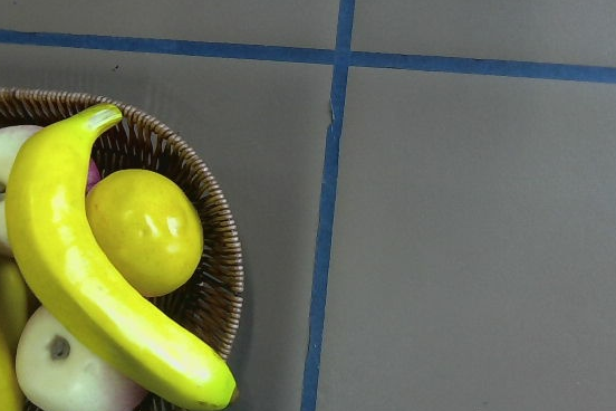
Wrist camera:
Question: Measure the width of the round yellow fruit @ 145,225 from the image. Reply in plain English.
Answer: The real-world width of the round yellow fruit @ 145,225 is close to 2.2 inches.

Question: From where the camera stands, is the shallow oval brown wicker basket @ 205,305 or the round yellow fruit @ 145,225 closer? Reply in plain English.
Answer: When the shallow oval brown wicker basket @ 205,305 and the round yellow fruit @ 145,225 are compared by distance to the camera, the closer is the round yellow fruit.

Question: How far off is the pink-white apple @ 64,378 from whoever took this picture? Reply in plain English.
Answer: The pink-white apple @ 64,378 appears at a camera distance of 11.2 inches.

